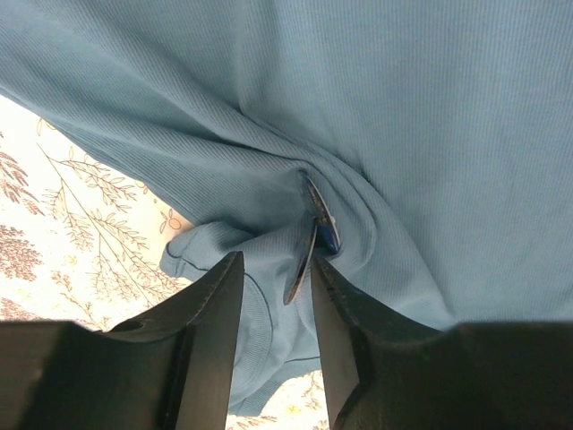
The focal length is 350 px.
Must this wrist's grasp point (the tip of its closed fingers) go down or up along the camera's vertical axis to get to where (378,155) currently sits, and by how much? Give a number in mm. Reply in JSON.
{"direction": "up", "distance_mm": 49}

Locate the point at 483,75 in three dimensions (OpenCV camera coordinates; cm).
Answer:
(8.9, -6.2, 15.1)

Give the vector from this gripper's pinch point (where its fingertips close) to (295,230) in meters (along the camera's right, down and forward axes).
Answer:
(0.010, -0.011, 0.045)

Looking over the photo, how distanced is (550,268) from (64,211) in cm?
30.2

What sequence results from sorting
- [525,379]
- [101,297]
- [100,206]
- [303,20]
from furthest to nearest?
[101,297]
[100,206]
[303,20]
[525,379]

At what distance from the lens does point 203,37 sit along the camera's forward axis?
0.512 feet

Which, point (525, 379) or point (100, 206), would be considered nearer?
point (525, 379)

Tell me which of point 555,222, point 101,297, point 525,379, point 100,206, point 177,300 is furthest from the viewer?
point 101,297

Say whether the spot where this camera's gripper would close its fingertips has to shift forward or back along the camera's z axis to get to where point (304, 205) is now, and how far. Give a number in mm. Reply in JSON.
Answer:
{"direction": "forward", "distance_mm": 43}

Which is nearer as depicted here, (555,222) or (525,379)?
(525,379)

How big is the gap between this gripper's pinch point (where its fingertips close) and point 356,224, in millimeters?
58

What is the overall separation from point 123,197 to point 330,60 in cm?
14.7

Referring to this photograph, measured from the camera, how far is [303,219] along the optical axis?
195 mm

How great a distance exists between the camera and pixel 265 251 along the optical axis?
194mm

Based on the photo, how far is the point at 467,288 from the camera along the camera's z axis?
0.220 metres

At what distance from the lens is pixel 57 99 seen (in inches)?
6.76

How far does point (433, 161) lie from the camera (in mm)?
175

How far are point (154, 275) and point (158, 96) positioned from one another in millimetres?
134

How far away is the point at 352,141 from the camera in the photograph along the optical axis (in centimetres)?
17.2

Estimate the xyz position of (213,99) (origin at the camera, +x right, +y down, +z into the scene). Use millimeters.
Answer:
(-31, -56, 165)

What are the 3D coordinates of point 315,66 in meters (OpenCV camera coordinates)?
(0.016, -0.067, 0.155)

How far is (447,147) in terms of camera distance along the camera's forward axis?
17.0 centimetres

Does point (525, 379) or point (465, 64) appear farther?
point (465, 64)

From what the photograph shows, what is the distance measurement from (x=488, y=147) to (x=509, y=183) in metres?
0.025

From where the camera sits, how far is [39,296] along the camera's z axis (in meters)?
0.284

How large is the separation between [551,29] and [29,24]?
8.90 inches

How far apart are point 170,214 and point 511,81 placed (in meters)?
0.192
